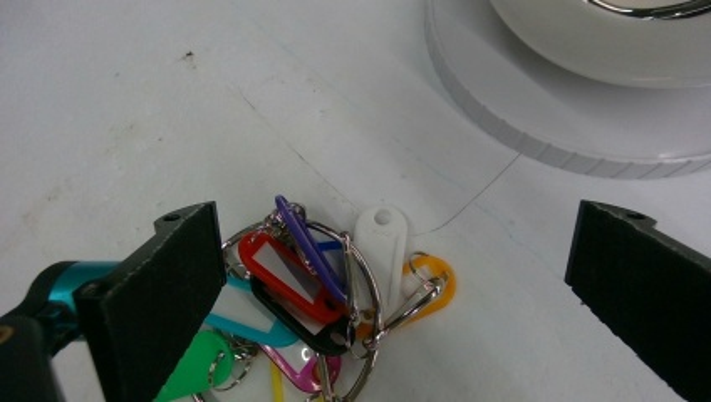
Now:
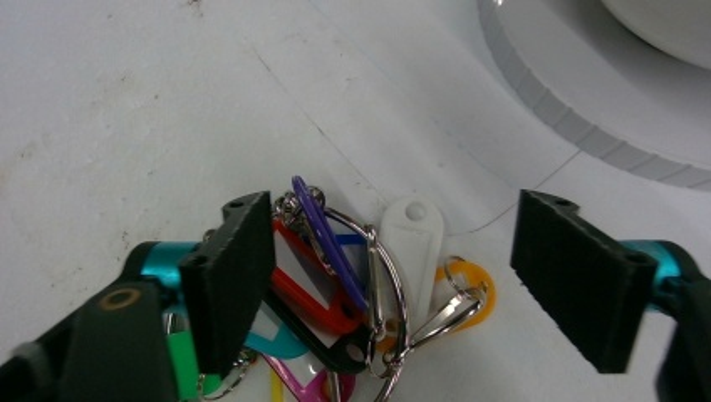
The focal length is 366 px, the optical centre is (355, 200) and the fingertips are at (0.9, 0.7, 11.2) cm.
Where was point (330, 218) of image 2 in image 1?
[312, 229]
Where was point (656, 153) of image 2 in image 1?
[575, 151]
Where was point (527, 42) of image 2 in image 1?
[464, 69]
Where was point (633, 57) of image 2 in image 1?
[551, 75]
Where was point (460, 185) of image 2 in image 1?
[420, 192]
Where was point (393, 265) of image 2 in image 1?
[366, 264]
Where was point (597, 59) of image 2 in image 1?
[523, 78]
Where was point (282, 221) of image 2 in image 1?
[271, 234]
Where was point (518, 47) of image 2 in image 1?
[457, 73]
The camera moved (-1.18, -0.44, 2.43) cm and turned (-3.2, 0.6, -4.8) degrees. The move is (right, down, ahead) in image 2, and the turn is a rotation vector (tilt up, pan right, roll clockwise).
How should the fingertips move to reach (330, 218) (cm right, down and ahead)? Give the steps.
Match in image 1: (312, 229)
Lens distortion: small
Corrected for the turn = (312, 229) rotated by (3.2, -0.6, 4.8) degrees = (307, 205)
Disparity in x = 307 − 330 = -23 px
Pixels from centre = 307 − 355 = -48 px
Depth = (focal length × move right − pixels from centre × move ahead) ÷ disparity = (366 × (-1.18) − (-48) × 2.43) ÷ (-23) = (-431.88 − (-116.64)) ÷ (-23) = -315.24 ÷ (-23) = 13.7 cm
Right of the camera = (x − centre x) × depth ÷ focal length = (330 − 355) × 13.7 ÷ 366 = -0.9 cm
Down from the camera = (y − centre y) × depth ÷ focal length = (218 − 200) × 13.7 ÷ 366 = 0.7 cm
From the fingertips = (right, down, depth) − fingertips = (-0.9, 0.7, 13.7) − (0.9, 0.7, 11.2) = (-1.8, 0.0, 2.5) cm
Between the fingers? no
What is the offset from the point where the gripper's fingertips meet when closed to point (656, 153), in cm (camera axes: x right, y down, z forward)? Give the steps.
Match in image 1: (575, 151)
Lens distortion: small
Corrected for the turn = (575, 151) rotated by (3.2, -0.6, 4.8) degrees = (576, 149)
Disparity in x = 576 − 656 = -80 px
Pixels from centre = 576 − 355 = 221 px
Depth = (focal length × move right − pixels from centre × move ahead) ÷ disparity = (366 × (-1.18) − 221 × 2.43) ÷ (-80) = (-431.88 − 537.03) ÷ (-80) = -968.91 ÷ (-80) = 12.1 cm
Right of the camera ≈ 10.1 cm
Down from the camera ≈ -1.6 cm
From the fingertips = (right, down, depth) − fingertips = (10.1, -1.6, 12.1) − (0.9, 0.7, 11.2) = (9.2, -2.3, 0.9) cm
Between the fingers? no
